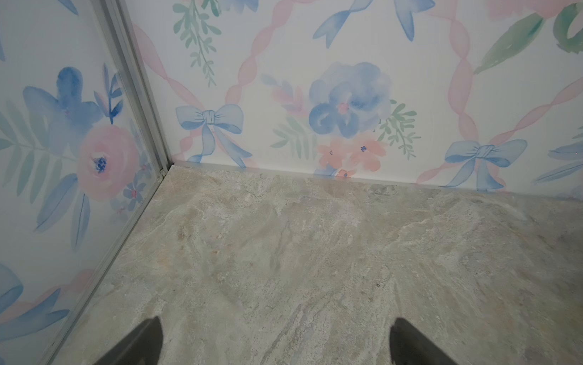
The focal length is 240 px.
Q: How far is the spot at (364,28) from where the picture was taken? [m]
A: Around 0.392 m.
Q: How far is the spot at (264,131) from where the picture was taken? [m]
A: Around 0.506 m.
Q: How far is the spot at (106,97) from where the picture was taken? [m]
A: Around 0.385 m.
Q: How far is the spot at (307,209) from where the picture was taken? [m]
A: Around 0.461 m.
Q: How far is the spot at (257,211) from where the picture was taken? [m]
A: Around 0.448 m.
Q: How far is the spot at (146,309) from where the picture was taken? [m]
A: Around 0.310 m.
